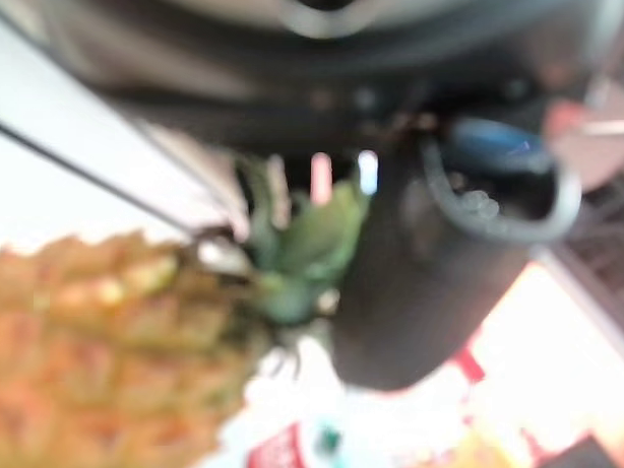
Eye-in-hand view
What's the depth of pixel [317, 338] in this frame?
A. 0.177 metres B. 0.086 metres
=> B
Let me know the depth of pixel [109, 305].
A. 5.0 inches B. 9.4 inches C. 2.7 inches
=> C
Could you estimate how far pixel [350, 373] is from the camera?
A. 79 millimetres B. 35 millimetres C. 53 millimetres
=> A
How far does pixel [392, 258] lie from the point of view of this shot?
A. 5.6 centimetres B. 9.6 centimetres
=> A
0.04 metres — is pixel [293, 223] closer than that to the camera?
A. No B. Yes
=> A
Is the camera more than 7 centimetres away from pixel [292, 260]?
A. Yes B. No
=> A
